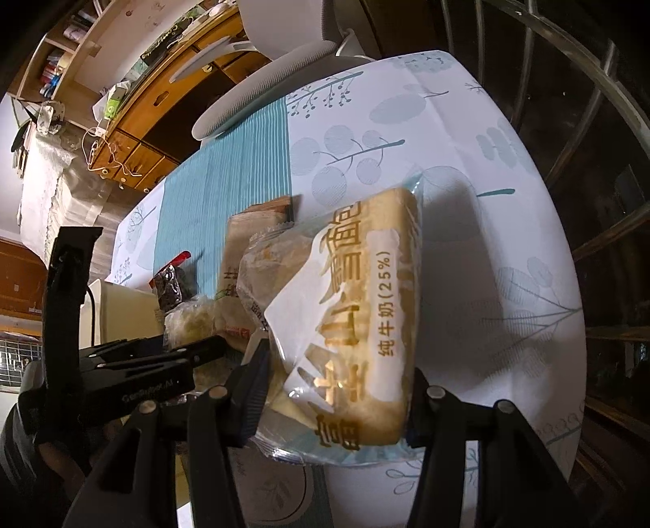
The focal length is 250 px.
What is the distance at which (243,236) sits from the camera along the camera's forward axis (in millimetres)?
194

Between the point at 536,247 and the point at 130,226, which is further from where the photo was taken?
the point at 130,226

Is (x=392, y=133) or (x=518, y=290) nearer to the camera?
(x=518, y=290)

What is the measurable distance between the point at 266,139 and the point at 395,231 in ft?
0.693

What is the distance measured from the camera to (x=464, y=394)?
0.416 ft

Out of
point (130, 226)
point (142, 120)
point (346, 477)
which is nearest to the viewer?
point (346, 477)

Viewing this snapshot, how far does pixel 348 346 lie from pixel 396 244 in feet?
0.127

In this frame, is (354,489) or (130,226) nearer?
(354,489)

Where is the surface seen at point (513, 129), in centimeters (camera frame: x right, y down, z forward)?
(15.3, -12.3, 13.2)

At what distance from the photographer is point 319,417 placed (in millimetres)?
82

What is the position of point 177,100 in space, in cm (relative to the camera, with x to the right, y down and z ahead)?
(-56.0, -67.5, 62.7)

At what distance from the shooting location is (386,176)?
0.169 metres

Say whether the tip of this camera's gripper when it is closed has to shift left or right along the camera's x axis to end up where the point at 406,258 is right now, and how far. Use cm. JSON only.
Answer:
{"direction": "right", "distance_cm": 2.6}

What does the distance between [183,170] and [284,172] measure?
0.196 metres

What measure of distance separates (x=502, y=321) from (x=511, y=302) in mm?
13

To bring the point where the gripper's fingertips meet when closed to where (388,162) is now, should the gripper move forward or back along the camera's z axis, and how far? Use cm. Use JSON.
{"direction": "forward", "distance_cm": 4.1}

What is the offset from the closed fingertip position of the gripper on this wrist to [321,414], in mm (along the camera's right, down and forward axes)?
(-3, 13, -48)

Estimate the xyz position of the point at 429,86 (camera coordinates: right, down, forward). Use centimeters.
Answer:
(9.5, -17.9, 16.4)

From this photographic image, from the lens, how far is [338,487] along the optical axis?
0.144 meters

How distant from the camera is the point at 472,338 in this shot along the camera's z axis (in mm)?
131

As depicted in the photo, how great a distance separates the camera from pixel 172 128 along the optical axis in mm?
907

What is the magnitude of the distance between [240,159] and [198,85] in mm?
780

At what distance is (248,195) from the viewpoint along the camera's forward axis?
0.727ft

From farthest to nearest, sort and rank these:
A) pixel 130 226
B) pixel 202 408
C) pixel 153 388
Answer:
pixel 130 226
pixel 153 388
pixel 202 408

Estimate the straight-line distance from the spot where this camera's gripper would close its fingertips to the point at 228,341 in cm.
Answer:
9.0

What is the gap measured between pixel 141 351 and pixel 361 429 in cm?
20.1

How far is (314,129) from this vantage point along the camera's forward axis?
20.4 cm
